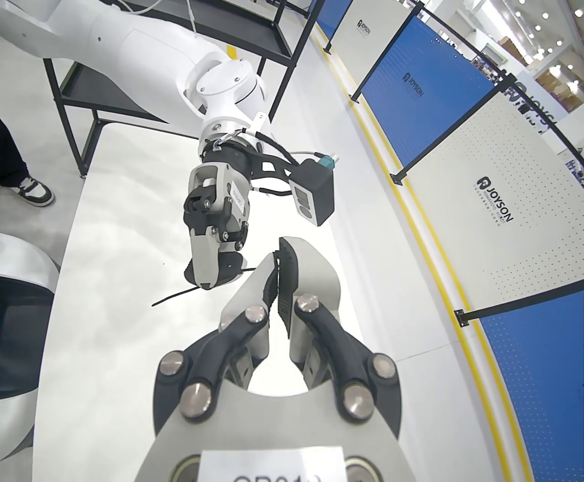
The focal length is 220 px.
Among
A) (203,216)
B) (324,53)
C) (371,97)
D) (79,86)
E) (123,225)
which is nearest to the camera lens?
(203,216)

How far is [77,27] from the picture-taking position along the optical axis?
23.5 cm

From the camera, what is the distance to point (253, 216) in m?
0.541

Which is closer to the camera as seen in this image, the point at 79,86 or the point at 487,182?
the point at 79,86

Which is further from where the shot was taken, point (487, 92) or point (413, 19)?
point (413, 19)

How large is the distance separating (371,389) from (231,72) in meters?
0.332

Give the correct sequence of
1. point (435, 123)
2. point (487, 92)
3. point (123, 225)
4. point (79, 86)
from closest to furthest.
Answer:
point (123, 225) → point (79, 86) → point (487, 92) → point (435, 123)

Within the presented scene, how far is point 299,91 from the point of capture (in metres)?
2.129

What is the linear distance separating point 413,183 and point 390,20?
1.839m

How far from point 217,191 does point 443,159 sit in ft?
7.006

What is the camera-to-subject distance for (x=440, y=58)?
170.8 centimetres

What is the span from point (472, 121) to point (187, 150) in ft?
6.585

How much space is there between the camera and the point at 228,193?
21.1 centimetres

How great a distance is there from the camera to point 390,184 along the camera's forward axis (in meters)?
2.043

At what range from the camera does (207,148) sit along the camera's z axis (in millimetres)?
247

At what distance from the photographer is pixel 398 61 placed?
2.036 meters

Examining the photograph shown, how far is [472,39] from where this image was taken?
2.538 meters

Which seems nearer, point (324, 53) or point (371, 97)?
point (371, 97)

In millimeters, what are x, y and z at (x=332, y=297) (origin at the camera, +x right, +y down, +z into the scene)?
(20, 24, 88)

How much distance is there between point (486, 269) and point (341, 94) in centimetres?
230.9

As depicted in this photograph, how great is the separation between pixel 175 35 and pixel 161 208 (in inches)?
11.82

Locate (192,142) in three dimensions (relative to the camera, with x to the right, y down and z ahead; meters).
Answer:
(-0.230, -0.246, 0.564)

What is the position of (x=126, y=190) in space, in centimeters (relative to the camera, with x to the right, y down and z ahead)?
(-31.1, -9.6, 43.9)
